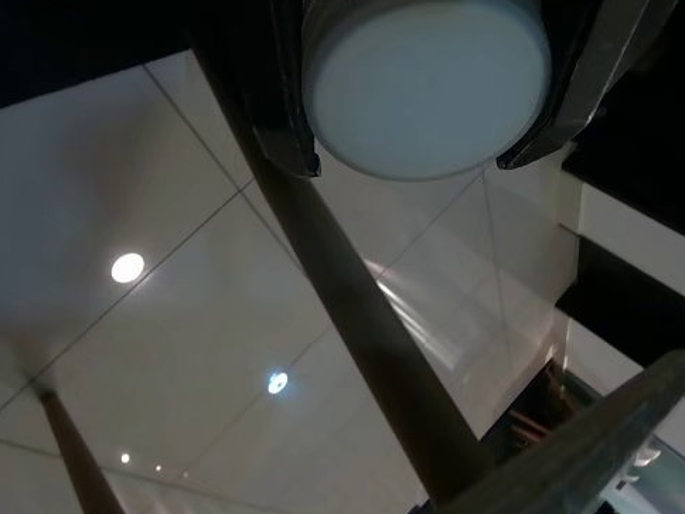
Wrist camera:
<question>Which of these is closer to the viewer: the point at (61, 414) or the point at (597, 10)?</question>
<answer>The point at (597, 10)</answer>
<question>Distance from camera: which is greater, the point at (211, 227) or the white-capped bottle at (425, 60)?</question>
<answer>The point at (211, 227)</answer>
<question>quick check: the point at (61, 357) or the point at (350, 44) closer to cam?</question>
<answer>The point at (350, 44)</answer>
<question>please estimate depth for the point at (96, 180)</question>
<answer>83.8 cm</answer>
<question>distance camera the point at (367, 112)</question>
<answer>7.1 cm</answer>
